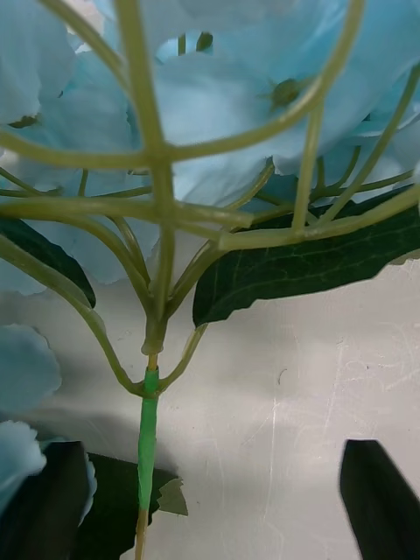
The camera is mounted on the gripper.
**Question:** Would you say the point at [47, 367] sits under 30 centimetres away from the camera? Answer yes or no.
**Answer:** Yes

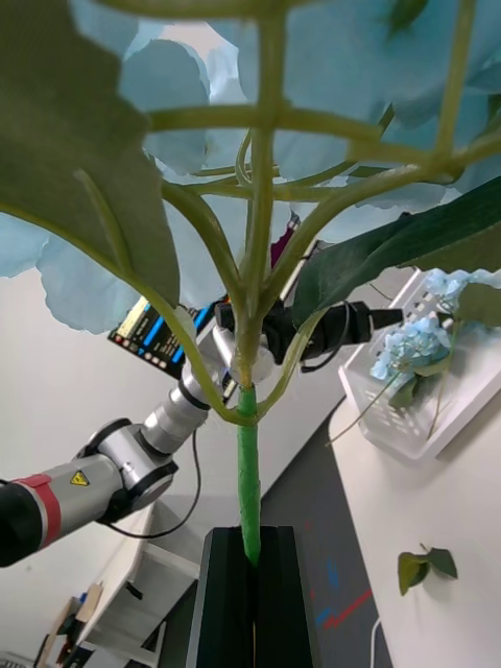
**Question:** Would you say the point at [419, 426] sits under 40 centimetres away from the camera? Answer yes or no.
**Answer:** No

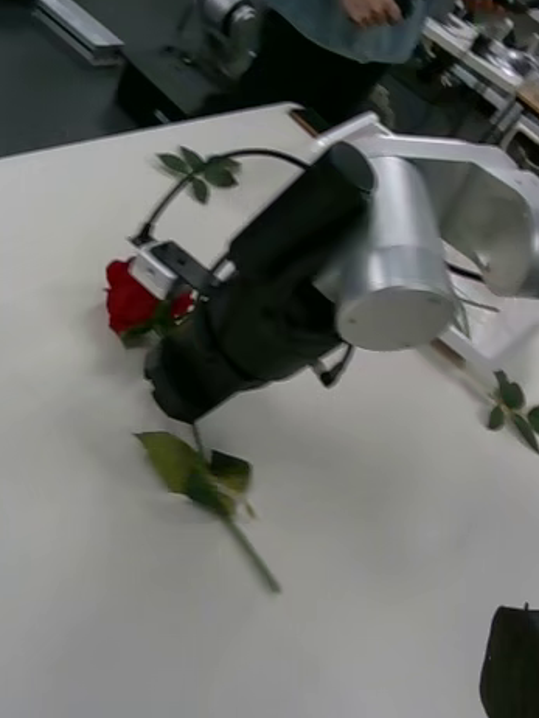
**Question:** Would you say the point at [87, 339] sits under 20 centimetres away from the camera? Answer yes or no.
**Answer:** No

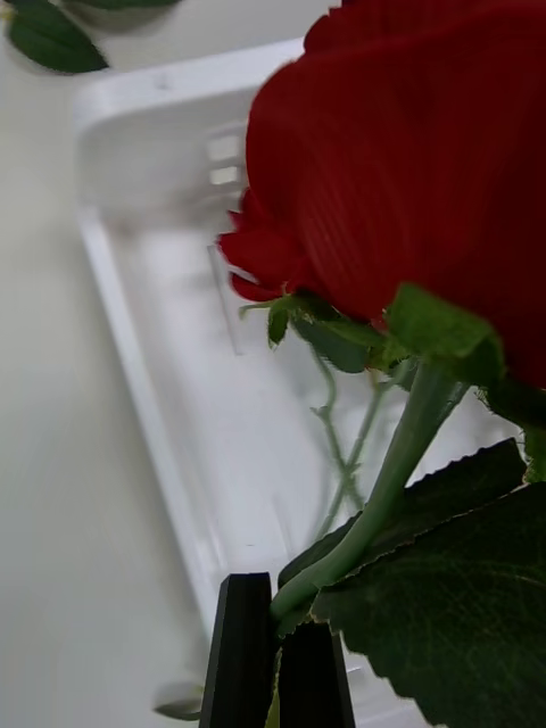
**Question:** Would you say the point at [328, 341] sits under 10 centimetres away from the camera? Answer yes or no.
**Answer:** No

